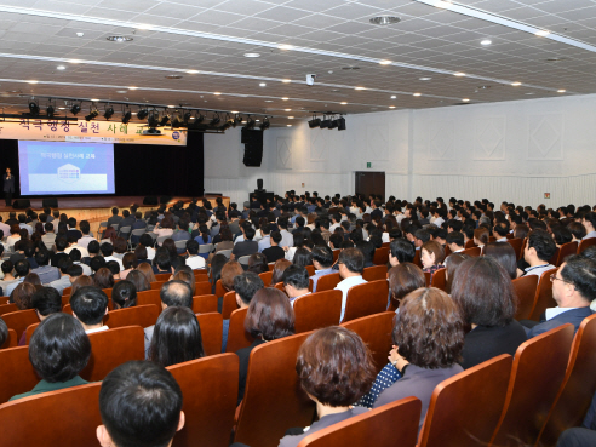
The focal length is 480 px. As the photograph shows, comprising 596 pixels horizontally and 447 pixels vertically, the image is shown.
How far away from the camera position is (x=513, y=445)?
227 cm

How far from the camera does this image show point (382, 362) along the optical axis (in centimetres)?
331

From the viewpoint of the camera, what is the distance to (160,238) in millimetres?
9915

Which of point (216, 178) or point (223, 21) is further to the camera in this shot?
point (216, 178)

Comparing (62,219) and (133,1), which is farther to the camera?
(62,219)

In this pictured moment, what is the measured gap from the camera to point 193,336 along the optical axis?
8.10 ft

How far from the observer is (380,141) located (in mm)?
18405

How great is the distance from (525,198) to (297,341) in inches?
565

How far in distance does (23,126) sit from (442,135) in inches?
570

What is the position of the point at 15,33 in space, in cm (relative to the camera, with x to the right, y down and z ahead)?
(-386, -260, 626)

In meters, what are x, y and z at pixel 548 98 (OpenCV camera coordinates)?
(7.11, -3.58, 14.40)

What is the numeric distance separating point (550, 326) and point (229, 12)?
16.0ft

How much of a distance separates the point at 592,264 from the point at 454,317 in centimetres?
127

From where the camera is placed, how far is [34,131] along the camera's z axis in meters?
16.3

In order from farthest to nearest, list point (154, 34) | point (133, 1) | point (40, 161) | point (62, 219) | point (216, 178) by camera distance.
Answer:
point (216, 178), point (40, 161), point (62, 219), point (154, 34), point (133, 1)

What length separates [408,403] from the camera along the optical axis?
1649 millimetres

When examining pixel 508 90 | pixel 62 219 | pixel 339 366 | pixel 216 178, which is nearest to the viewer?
pixel 339 366

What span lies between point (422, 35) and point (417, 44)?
1.76ft

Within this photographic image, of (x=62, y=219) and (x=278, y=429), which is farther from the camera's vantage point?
(x=62, y=219)

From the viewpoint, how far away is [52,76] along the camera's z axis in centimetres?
955

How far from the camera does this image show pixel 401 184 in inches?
705

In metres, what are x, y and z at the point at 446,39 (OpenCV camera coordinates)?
(2.19, -2.73, 7.32)

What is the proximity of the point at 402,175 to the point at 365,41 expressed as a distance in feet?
35.5
